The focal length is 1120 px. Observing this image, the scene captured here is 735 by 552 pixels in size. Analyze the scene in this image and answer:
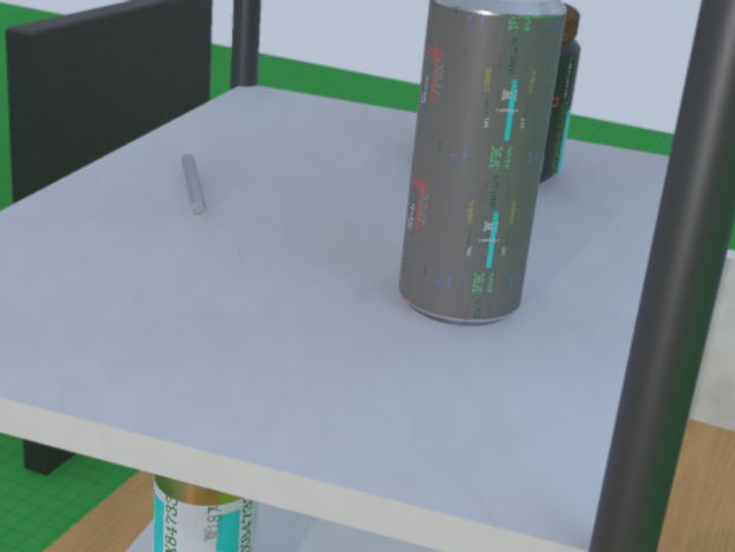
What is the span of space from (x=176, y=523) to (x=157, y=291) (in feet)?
0.740

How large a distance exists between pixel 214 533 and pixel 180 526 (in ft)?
0.064

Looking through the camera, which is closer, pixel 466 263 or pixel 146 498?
pixel 466 263

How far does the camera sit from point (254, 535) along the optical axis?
0.679 metres

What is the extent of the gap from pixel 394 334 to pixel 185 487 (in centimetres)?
23.6

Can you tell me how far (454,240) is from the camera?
1.475 feet

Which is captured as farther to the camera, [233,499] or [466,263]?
[233,499]

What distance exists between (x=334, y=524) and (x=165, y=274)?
14.62 inches

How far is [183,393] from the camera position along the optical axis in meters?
0.399

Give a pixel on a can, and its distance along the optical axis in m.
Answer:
(478, 155), 0.434 m

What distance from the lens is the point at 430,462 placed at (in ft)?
1.220

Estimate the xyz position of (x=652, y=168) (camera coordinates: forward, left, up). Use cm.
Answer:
(69.4, -17.6, 6.6)

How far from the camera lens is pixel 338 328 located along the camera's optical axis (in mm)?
456

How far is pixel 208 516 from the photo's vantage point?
0.646m

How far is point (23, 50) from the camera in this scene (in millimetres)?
1726

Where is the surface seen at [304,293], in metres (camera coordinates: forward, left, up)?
(0.484, 0.027, -0.008)

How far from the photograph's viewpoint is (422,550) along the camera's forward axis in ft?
2.592

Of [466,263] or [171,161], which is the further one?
[171,161]
